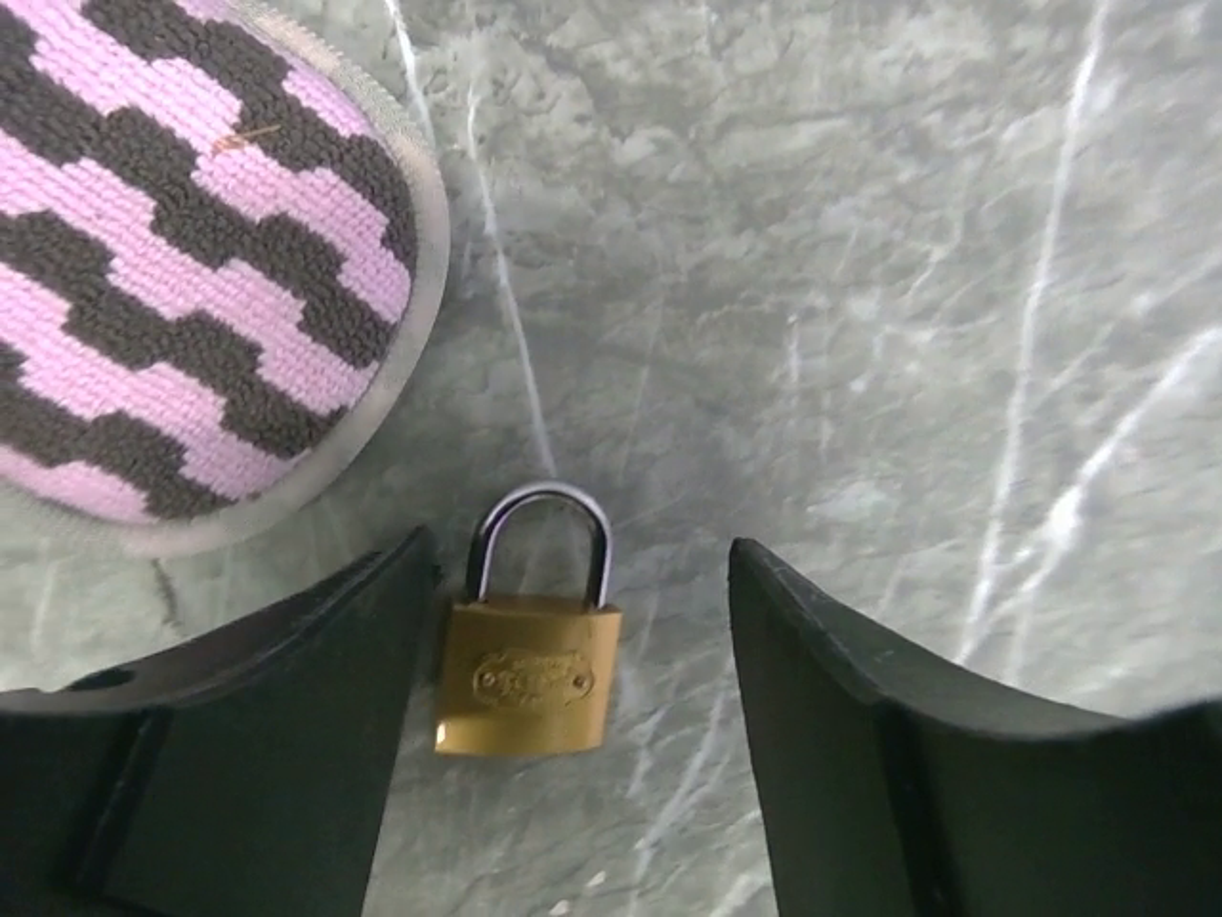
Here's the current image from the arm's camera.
Prompt: Measure the small brass padlock at (527, 660) for me, longest side. Use a full sentence.
Response: In the real world, the longest dimension of the small brass padlock at (527, 660) is about 0.057 m.

Prompt: What width must the gripper clear to close on the small brass padlock at (527, 660)? Use a full sentence.
Response: The physical width of the small brass padlock at (527, 660) comes out to 0.036 m.

Prompt: Now find how far the small brass padlock at (527, 660) is from the silver shackle at (562, 491). Use a full sentence.
Response: From the silver shackle at (562, 491) to the small brass padlock at (527, 660) it is 0.036 m.

Prompt: How much distance separates the camera from the silver shackle at (562, 491)? Use a full sentence.
Response: The camera sees the silver shackle at (562, 491) at a depth of 0.162 m.

